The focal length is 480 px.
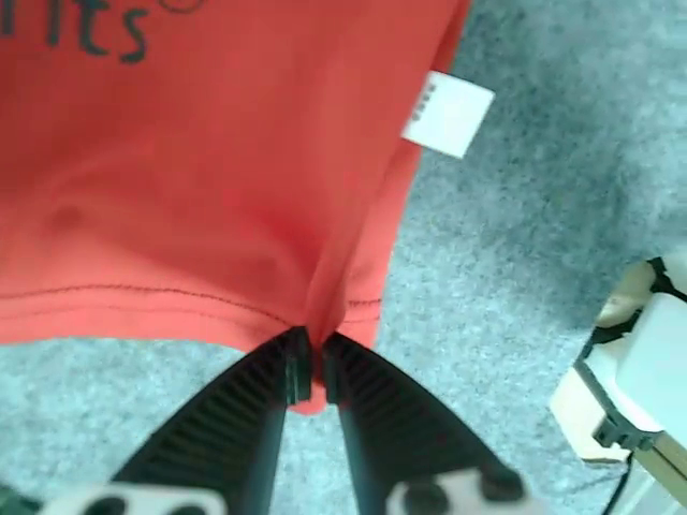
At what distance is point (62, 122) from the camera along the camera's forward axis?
4.57 inches

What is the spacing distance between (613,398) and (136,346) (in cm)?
19.5

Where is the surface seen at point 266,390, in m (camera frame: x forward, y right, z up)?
(0.105, -0.016, -0.028)

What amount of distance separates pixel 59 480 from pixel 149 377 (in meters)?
0.052

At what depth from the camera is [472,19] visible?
13.9cm

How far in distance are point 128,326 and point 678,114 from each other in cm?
19.7

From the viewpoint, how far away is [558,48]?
15.0 cm

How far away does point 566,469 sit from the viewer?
24.4cm

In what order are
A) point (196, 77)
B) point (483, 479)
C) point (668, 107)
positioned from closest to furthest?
point (483, 479), point (196, 77), point (668, 107)

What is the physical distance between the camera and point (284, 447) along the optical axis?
0.190 m

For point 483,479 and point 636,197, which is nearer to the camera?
point 483,479

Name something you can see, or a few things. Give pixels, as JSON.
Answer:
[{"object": "white label", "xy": [448, 112]}]

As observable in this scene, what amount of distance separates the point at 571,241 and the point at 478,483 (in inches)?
5.27

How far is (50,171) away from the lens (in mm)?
119

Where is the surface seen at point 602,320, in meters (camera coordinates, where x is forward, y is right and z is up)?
(0.205, 0.110, -0.026)

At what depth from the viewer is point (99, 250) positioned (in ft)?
0.425

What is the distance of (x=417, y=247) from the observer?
0.167m

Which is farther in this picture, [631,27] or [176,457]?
[631,27]
